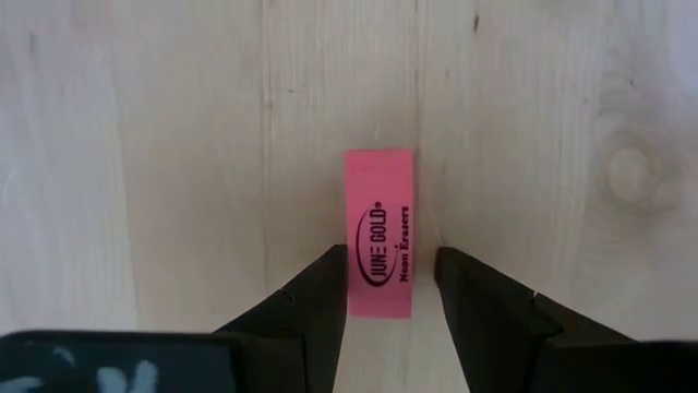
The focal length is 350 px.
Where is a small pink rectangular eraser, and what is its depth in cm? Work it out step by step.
Pixel: (378, 178)
Edge pixels: (379, 150), (379, 317)
Apparent size = 317 - 150 = 167 px
True size ~ 4.4 cm
Depth = focal length * true size / apparent size = 350 * 4.4 / 167 = 9.2 cm
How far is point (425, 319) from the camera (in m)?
0.10
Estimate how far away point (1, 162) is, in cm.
10.9
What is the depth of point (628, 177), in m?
0.09
